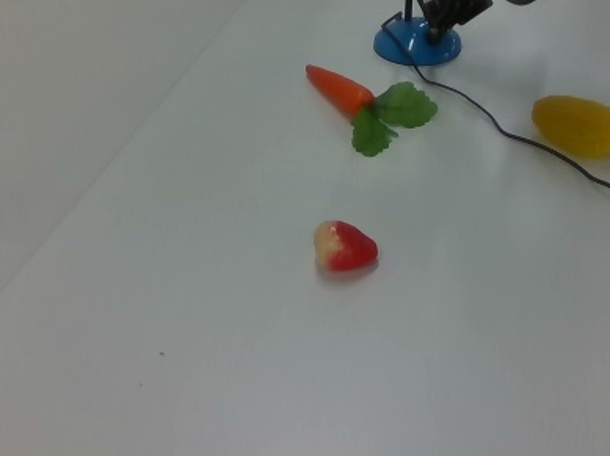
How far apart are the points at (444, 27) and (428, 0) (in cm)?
7.2
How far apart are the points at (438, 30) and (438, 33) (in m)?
0.005
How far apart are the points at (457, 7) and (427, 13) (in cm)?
4.4
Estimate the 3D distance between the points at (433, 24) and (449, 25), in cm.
3.3
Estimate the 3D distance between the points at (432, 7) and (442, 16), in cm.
3.5
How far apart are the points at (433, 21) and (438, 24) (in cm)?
2.3
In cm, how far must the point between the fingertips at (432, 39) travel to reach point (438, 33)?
3.1
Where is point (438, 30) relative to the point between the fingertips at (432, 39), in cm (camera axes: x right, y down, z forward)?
0.5, -0.9, -3.1
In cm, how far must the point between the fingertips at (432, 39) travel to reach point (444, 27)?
4.5
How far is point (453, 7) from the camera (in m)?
1.381
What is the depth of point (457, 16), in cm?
141.6
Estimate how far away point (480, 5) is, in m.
1.421
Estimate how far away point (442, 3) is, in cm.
138.0
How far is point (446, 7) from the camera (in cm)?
138.9
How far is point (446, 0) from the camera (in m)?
1.375
